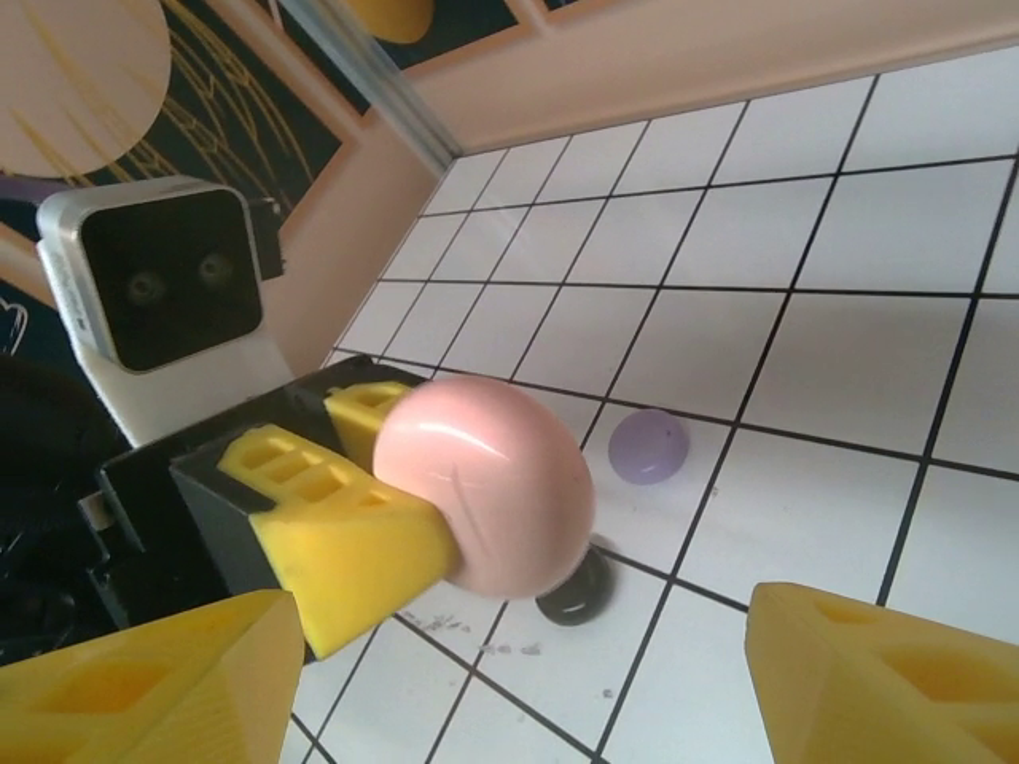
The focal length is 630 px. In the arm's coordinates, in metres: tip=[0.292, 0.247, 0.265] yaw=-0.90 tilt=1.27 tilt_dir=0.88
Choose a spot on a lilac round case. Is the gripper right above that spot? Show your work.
Lilac round case: pixel (652, 448)
Going straight down, the gripper lands: below the image
Error right in the image ~ -0.052 m
Error up in the image ~ 0.193 m
Image right, in the arm's axes = (cos(yaw), sin(yaw)) = (cos(-0.90), sin(-0.90)) = (0.622, -0.783)
Image up, in the arm's axes = (-sin(yaw), cos(yaw)) = (0.783, 0.622)
Move = error right * image right + error up * image up = -0.052 * (0.622, -0.783) + 0.193 * (0.783, 0.622) = (0.119, 0.161) m
Target = tip + move = (0.292, 0.247) + (0.119, 0.161) = (0.411, 0.408) m
Distance to move = sqrt(0.119**2 + 0.161**2) = 0.200 m
Lined up (within 0.02 m)? 0.200 >= 0.02, so no
